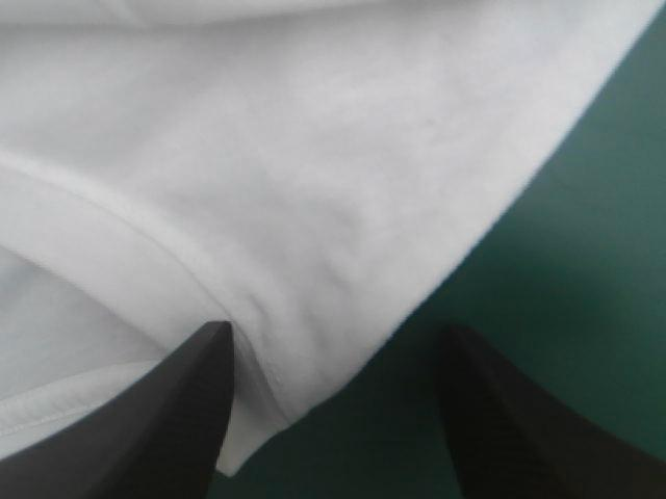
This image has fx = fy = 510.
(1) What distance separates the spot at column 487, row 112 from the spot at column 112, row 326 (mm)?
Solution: The distance from the spot at column 487, row 112 to the spot at column 112, row 326 is 104 mm.
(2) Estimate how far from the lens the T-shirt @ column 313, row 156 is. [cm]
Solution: In this image, the depth of the T-shirt @ column 313, row 156 is roughly 11.7 cm.
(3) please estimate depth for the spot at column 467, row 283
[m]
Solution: The spot at column 467, row 283 lies at roughly 0.120 m from the camera.
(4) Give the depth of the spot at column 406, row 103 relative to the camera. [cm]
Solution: In this image, the depth of the spot at column 406, row 103 is roughly 11.1 cm.
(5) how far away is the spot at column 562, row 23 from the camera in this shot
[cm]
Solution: In camera coordinates, the spot at column 562, row 23 has a depth of 10.4 cm.
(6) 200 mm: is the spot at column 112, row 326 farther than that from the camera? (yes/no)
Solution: No.
